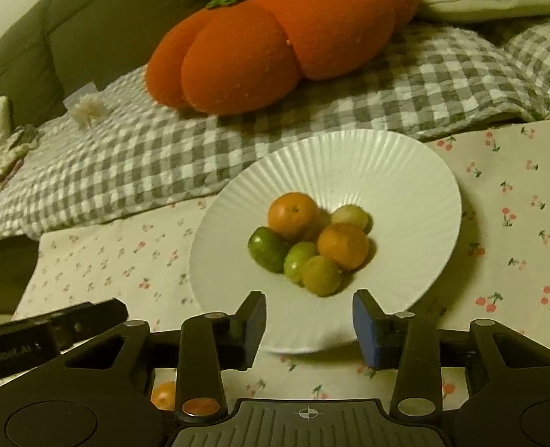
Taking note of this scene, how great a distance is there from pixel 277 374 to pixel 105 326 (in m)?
0.118

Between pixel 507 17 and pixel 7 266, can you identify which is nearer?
pixel 507 17

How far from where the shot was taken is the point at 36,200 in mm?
528

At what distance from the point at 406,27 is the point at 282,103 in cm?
21.9

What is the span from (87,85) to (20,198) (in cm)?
25.1

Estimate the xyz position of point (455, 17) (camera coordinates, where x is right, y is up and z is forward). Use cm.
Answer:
(24.1, 28.2, 40.2)

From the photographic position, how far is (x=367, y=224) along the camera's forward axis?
289mm

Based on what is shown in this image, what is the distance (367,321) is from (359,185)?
8.62 inches

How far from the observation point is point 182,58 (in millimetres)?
375

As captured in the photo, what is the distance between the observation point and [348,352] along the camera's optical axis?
0.227 meters

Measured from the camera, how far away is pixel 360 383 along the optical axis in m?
0.210

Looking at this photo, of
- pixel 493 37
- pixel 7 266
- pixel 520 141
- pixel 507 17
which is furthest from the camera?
pixel 7 266

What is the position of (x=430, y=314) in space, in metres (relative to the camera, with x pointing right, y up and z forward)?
(0.101, -0.061, 0.222)

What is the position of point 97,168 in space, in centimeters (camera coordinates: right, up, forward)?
(-25.2, 7.5, 47.3)

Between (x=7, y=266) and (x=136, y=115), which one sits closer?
(x=136, y=115)

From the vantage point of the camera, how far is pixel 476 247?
0.239 meters

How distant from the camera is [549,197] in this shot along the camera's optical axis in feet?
0.762

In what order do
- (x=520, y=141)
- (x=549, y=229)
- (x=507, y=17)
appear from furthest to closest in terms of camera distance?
(x=507, y=17)
(x=520, y=141)
(x=549, y=229)

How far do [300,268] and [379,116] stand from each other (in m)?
0.178

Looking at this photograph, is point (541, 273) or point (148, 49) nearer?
point (541, 273)

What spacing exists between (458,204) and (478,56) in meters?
0.233

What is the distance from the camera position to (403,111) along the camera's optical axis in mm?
329

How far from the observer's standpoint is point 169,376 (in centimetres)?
26.4
